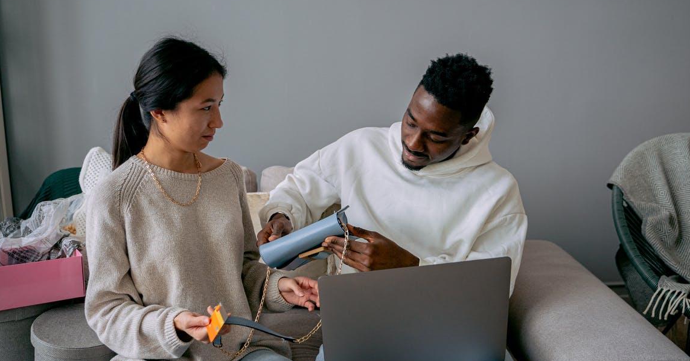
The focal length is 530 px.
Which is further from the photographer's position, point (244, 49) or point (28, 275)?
point (244, 49)

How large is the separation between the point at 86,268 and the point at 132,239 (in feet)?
1.51

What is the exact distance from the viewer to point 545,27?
2483 millimetres

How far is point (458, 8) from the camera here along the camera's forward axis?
95.9 inches

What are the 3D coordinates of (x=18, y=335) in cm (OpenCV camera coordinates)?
(-84, 40, 138)

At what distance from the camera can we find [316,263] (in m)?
1.69

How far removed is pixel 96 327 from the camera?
1.08 meters

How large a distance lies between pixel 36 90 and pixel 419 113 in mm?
1829

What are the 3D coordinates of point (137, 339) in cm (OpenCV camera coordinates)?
(-41, 31, 105)

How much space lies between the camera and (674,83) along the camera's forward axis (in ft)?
8.48

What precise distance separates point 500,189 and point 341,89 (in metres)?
1.09

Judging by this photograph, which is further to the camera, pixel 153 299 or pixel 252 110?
pixel 252 110

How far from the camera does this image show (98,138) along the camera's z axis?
2.40 meters

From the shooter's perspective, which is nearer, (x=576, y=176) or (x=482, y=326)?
(x=482, y=326)

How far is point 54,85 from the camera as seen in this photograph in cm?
235

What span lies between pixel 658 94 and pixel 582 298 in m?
1.51

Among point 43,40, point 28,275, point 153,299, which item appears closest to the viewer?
point 153,299

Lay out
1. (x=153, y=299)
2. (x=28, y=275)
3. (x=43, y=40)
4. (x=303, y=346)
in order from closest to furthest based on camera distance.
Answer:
1. (x=153, y=299)
2. (x=28, y=275)
3. (x=303, y=346)
4. (x=43, y=40)

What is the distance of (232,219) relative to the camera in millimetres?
1255

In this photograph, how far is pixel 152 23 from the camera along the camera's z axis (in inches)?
90.7

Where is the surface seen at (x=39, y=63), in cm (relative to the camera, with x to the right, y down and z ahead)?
(-133, -51, 233)

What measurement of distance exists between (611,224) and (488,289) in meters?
1.92

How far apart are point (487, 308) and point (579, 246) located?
6.00 feet
